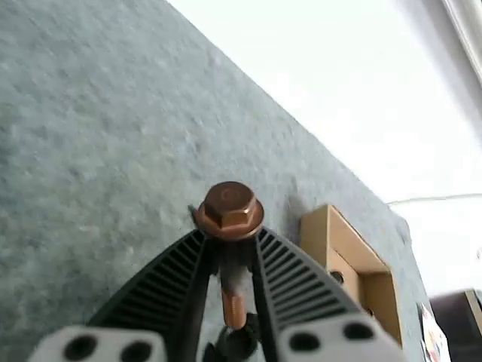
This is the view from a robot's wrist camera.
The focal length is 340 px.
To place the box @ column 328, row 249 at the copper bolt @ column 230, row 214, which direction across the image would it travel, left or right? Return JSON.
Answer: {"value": "left"}
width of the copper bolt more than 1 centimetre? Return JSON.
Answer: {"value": true}
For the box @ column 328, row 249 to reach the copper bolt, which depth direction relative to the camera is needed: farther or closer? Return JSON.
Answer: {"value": "closer"}
